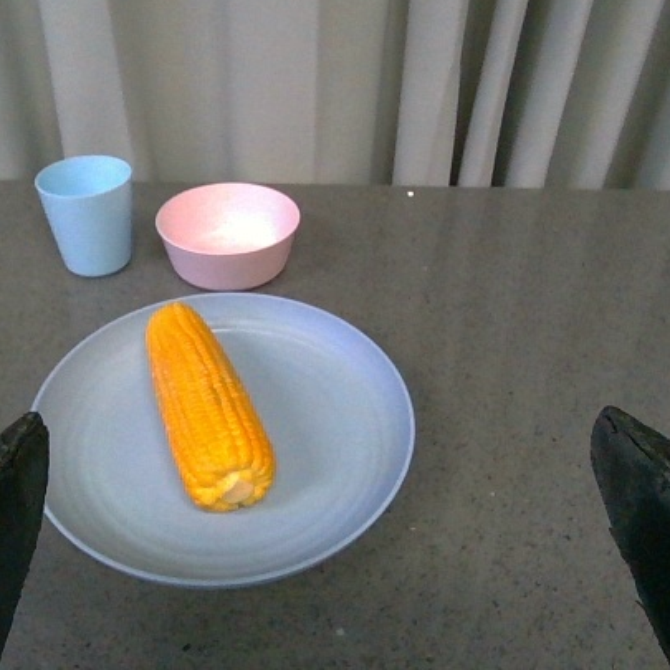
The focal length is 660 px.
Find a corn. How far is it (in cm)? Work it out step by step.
Pixel: (217, 437)
Endpoints: (165, 421), (245, 391)
Apparent size = √((245 − 165)² + (421 − 391)²) = 85 px
True size ≈ 4.8 cm
Distance = focal length × true size ÷ apparent size = 660 × 4.8 ÷ 85 = 37.3 cm
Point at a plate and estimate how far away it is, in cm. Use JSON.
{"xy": [331, 397], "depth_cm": 42.8}
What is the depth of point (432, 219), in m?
0.647
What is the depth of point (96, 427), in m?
0.406
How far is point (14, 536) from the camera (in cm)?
8.7
